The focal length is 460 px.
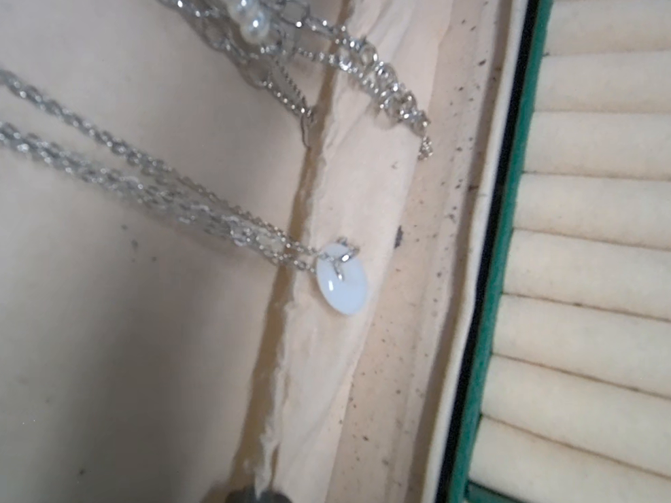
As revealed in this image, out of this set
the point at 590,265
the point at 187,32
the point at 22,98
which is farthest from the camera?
the point at 590,265

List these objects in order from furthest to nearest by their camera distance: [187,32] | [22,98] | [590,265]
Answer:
[590,265], [187,32], [22,98]

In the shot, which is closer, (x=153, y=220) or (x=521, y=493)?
(x=153, y=220)

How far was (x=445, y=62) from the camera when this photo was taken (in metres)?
0.127

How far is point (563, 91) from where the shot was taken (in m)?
0.123

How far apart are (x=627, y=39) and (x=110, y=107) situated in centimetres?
11.9

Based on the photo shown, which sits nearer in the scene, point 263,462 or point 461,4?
point 263,462

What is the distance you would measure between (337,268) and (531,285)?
47 millimetres

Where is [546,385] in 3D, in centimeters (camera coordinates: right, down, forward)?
(4.3, 2.7, 10.5)

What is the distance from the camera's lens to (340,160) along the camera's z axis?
0.325 feet

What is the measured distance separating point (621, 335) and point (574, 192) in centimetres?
3.1

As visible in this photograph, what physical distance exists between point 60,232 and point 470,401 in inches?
3.50

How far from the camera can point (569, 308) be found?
109mm

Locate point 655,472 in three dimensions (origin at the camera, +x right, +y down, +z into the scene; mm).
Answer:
(60, 40, 98)

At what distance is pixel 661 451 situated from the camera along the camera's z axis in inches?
3.85

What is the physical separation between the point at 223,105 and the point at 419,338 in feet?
0.209

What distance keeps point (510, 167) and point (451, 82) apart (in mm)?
25

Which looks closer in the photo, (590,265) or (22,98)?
(22,98)

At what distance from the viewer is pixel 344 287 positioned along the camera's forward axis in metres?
0.096

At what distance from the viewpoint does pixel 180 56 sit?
0.286 ft

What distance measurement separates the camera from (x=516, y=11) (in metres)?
0.124

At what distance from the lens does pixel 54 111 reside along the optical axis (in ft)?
0.226

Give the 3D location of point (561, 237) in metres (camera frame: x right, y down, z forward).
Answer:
(0.050, -0.003, 0.114)
